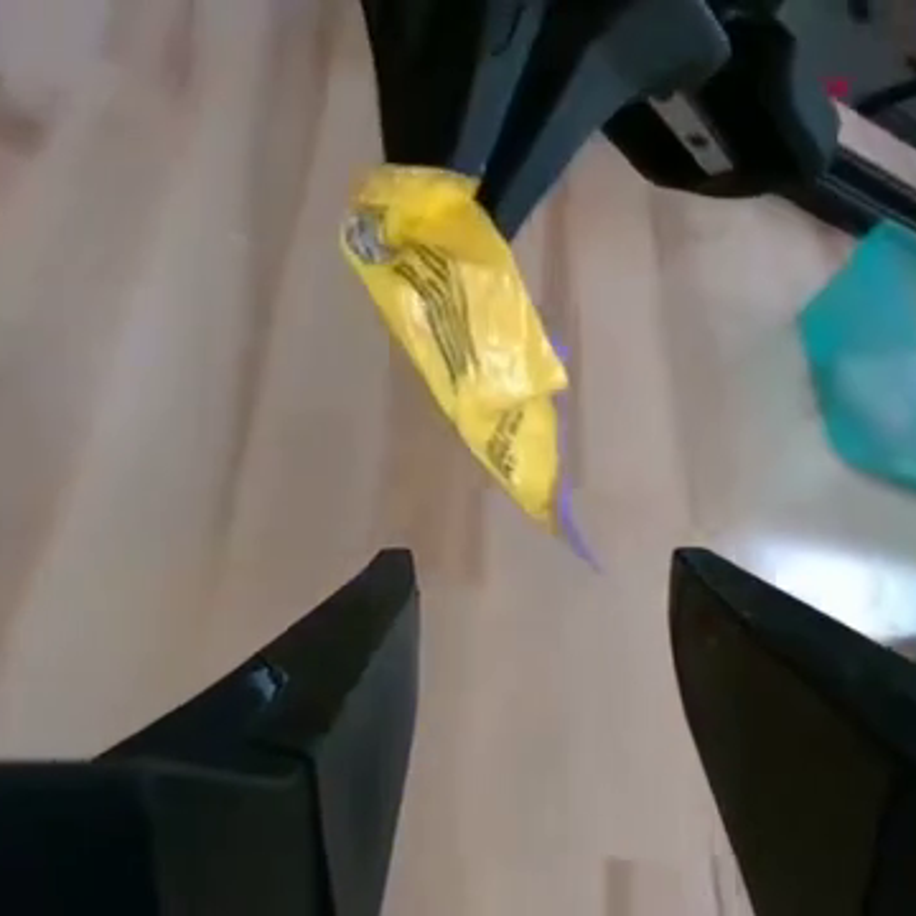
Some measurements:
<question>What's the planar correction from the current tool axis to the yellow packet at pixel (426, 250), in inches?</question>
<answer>Left by 0.8 inches; up by 1.5 inches</answer>
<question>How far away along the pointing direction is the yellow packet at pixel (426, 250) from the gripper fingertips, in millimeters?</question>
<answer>49 millimeters</answer>
